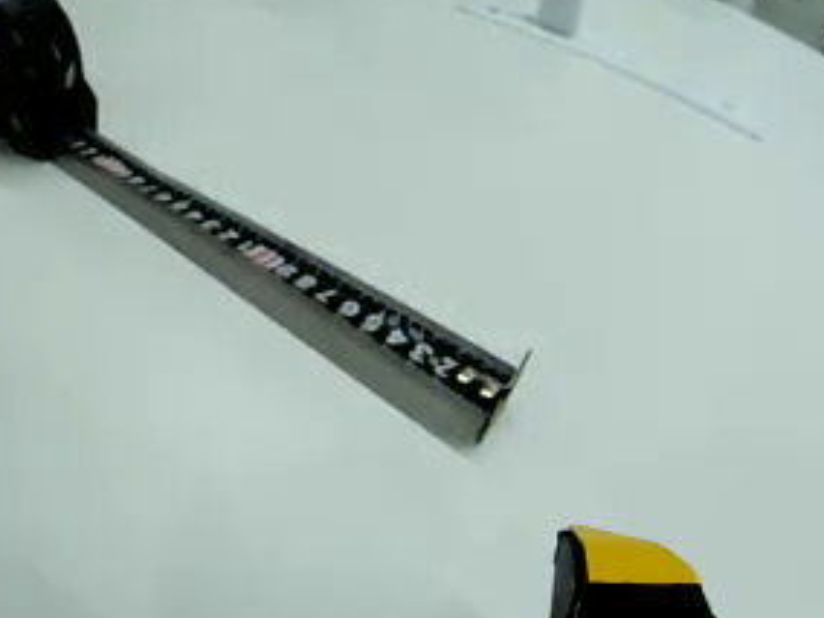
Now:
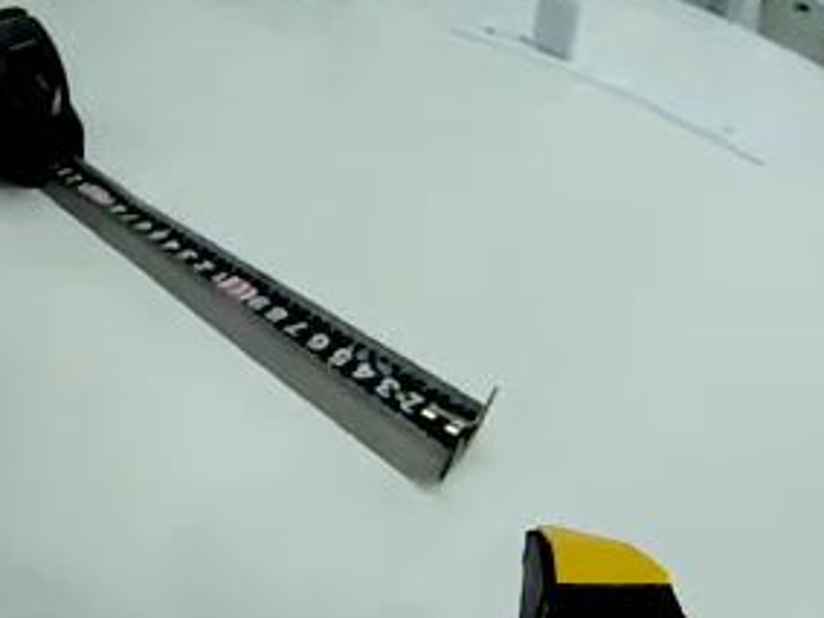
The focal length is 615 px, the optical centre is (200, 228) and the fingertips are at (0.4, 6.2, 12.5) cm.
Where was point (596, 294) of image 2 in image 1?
[615, 263]
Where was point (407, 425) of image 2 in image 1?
[443, 388]
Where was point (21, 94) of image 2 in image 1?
[37, 65]
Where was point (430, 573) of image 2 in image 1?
[461, 544]
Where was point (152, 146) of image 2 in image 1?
[160, 117]
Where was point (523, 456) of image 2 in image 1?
[554, 421]
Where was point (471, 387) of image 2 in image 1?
[504, 351]
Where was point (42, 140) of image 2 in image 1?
[54, 114]
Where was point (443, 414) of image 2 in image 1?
[477, 378]
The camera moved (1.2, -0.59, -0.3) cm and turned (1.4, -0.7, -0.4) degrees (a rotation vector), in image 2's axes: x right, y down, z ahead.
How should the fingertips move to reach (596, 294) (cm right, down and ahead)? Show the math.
In image 1: (615, 263)
Lens distortion: too large to triangulate
Estimated depth ≈ 22.8 cm
Right of the camera ≈ 17.3 cm
Down from the camera ≈ 2.9 cm
Offset = (right, down, depth) - fingertips = (17.3, 2.9, 22.8) - (0.4, 6.2, 12.5) = (16.9, -3.3, 10.3) cm
Would closing now pinch that exact spot? no
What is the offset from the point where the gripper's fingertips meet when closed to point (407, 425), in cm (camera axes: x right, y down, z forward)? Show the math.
In image 1: (443, 388)
Lens distortion: large, but it mostly cancels out here
Corrected for the turn = (443, 388) rotated by (-1.4, 0.7, 0.4) degrees = (452, 407)
Shift in x = 452 - 407 = 45 px
Pixels from centre = 452 - 200 = 252 px
Depth = (focal length * move right - pixels from centre * move ahead) / shift = (615 * 1.2 - 252 * (-0.3)) / 45 = (738 - (-75.6)) / 45 = 813.6 / 45 = 18.1 cm
Right of the camera ≈ 6.6 cm
Down from the camera ≈ 6.2 cm
Offset = (right, down, depth) - fingertips = (6.6, 6.2, 18.1) - (0.4, 6.2, 12.5) = (6.2, 0.0, 5.6) cm
Would closing now pinch that exact spot? no
